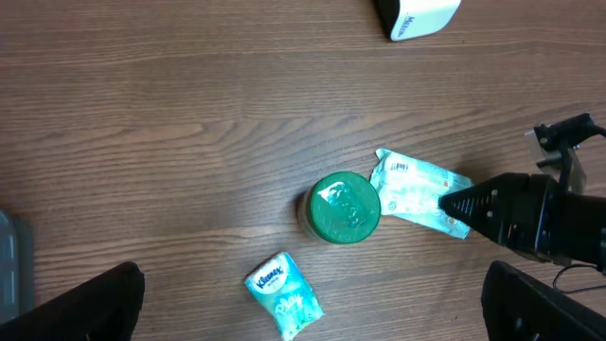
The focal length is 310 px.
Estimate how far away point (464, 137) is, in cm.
40.4
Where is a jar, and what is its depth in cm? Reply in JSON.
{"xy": [339, 206], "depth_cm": 27.1}
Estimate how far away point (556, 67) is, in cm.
45.0
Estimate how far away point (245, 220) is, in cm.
34.1
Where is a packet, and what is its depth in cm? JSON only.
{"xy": [278, 287], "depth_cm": 30.1}
